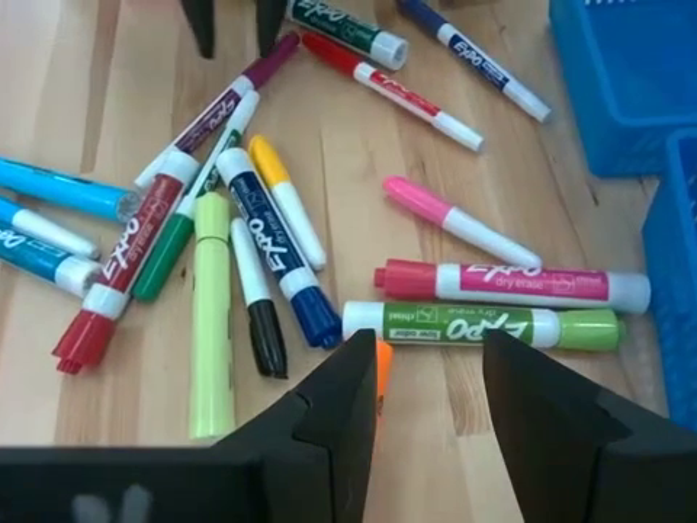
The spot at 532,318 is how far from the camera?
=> 19.5 cm.
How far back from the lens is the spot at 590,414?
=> 6.3 cm.
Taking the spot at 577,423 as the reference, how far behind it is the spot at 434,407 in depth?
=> 13.9 cm.
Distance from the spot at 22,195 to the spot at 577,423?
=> 31.4 cm.
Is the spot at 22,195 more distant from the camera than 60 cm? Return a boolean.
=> False
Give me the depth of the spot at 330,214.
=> 24.9 cm.
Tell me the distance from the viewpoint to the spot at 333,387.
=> 7.6 cm.
